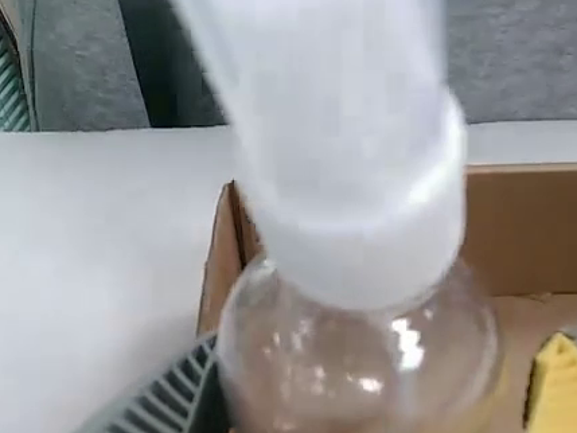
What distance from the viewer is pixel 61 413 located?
17.4cm

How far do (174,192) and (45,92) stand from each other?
129 mm

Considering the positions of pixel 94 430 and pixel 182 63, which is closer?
pixel 94 430

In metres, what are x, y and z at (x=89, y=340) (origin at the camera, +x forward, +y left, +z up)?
(0.193, 0.064, -0.040)

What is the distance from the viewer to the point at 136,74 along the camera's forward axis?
315 millimetres

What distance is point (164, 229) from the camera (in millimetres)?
232

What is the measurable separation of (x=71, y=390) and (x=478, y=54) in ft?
0.690

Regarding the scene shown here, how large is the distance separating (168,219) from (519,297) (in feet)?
0.429

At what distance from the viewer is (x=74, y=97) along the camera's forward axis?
32.3cm

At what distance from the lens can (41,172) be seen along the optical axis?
25.9 centimetres

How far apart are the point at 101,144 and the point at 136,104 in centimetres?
5.7

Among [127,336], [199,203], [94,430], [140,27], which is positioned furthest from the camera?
[140,27]

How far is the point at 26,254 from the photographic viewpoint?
8.75 inches

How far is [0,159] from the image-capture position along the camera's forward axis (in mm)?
266

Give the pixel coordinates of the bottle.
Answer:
[351, 365]

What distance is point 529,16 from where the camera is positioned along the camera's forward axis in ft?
0.842

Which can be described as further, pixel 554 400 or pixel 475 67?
pixel 475 67

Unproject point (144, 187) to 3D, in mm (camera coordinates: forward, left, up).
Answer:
(250, 60, 12)
